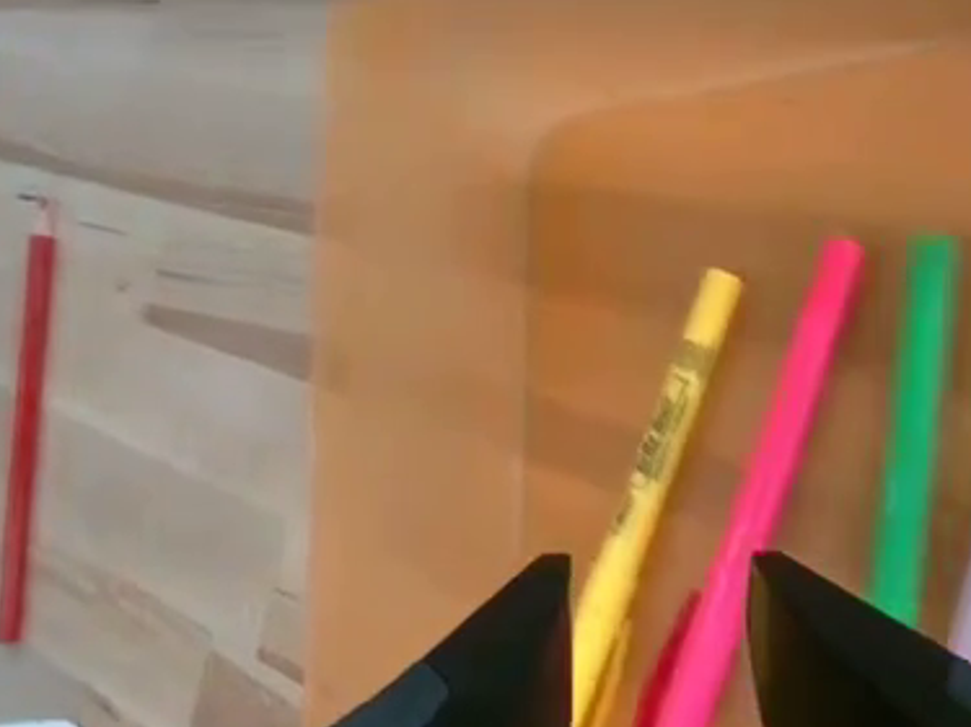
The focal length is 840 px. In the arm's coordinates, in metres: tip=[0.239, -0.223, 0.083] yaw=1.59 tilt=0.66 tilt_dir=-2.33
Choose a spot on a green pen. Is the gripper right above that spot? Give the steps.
Green pen: at (933, 252)
Spot straight below the gripper: (838, 556)
Gap right in the image ≈ 0.022 m
Gap up in the image ≈ 0.067 m
Image right, in the arm's axes = (cos(yaw), sin(yaw)) = (cos(1.59), sin(1.59)) = (-0.019, 1.000)
Image up, in the arm's axes = (-sin(yaw), cos(yaw)) = (-1.000, -0.019)
Move = gap right · image right + gap up · image up = 0.022 · (-0.019, 1.000) + 0.067 · (-1.000, -0.019) = (-0.067, 0.021) m
Target = tip + move = (0.239, -0.223) + (-0.067, 0.021) = (0.172, -0.202) m
Length of the move = √((-0.067)² + 0.021²) = 0.070 m
Lined up (within 0.02 m)? 0.070 ≥ 0.02, so no
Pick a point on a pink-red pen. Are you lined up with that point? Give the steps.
Pink-red pen: at (692, 666)
Spot straight below the gripper: (838, 556)
Gap right in the image ≈ -0.031 m
Gap up in the image ≈ -0.025 m
Image right, in the arm's axes = (cos(yaw), sin(yaw)) = (cos(1.59), sin(1.59)) = (-0.019, 1.000)
Image up, in the arm's axes = (-sin(yaw), cos(yaw)) = (-1.000, -0.019)
Move = gap right · image right + gap up · image up = -0.031 · (-0.019, 1.000) + (-0.025) · (-1.000, -0.019) = (0.026, -0.031) m
Target = tip + move = (0.239, -0.223) + (0.026, -0.031) = (0.265, -0.254) m
Length of the move = √(0.026² + (-0.031)²) = 0.040 m
Lined up (within 0.02 m)? 0.040 ≥ 0.02, so no
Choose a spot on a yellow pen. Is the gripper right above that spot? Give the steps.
Yellow pen: at (612, 580)
Spot straight below the gripper: (838, 556)
Gap right in the image ≈ -0.052 m
Gap up in the image ≈ -0.007 m
Image right, in the arm's axes = (cos(yaw), sin(yaw)) = (cos(1.59), sin(1.59)) = (-0.019, 1.000)
Image up, in the arm's axes = (-sin(yaw), cos(yaw)) = (-1.000, -0.019)
Move = gap right · image right + gap up · image up = -0.052 · (-0.019, 1.000) + (-0.007) · (-1.000, -0.019) = (0.008, -0.052) m
Target = tip + move = (0.239, -0.223) + (0.008, -0.052) = (0.247, -0.275) m
Length of the move = √(0.008² + (-0.052)²) = 0.053 m
Lined up (within 0.02 m)? 0.053 ≥ 0.02, so no
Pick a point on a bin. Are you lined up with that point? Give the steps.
Bin: at (607, 133)
Spot straight below the gripper: (838, 556)
Gap right in the image ≈ -0.056 m
Gap up in the image ≈ 0.109 m
Image right, in the arm's axes = (cos(yaw), sin(yaw)) = (cos(1.59), sin(1.59)) = (-0.019, 1.000)
Image up, in the arm's axes = (-sin(yaw), cos(yaw)) = (-1.000, -0.019)
Move = gap right · image right + gap up · image up = -0.056 · (-0.019, 1.000) + 0.109 · (-1.000, -0.019) = (-0.108, -0.058) m
Target = tip + move = (0.239, -0.223) + (-0.108, -0.058) = (0.131, -0.281) m
Length of the move = √((-0.108)² + (-0.058)²) = 0.123 m
Lined up (within 0.02 m)? 0.123 ≥ 0.02, so no
